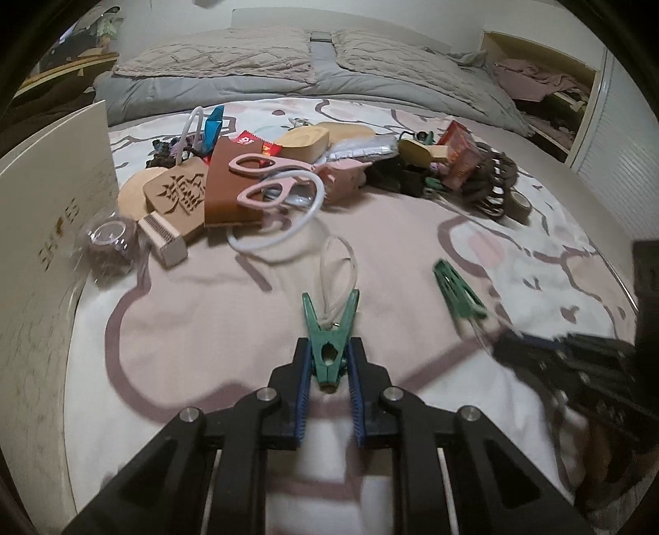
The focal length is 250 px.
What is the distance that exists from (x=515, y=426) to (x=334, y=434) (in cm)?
10.2

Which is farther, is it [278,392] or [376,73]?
[376,73]

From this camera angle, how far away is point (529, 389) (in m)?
0.109

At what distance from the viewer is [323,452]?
0.093 metres

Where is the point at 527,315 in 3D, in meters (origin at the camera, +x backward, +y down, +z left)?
(-0.152, 0.026, -0.157)

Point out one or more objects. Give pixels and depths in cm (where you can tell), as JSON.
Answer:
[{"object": "white shoebox", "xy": [45, 214]}, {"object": "brown pouch", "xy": [227, 189], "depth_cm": 17.1}, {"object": "green clothespin", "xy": [330, 335], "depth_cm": 12.3}]

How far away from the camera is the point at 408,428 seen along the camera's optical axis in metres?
0.061

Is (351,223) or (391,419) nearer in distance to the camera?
(391,419)

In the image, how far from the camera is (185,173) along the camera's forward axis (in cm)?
18.6

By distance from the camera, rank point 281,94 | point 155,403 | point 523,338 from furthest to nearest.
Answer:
point 281,94
point 523,338
point 155,403

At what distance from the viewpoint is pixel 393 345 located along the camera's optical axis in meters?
0.131

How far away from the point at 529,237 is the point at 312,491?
32.6 centimetres

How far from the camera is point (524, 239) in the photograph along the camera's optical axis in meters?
0.225

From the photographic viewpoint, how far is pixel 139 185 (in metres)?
0.174

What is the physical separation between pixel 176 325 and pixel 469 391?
0.167m

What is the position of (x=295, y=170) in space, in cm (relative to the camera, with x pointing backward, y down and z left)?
(-19.0, -9.1, 2.5)

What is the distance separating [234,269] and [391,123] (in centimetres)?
48.9

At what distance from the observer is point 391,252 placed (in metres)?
0.181
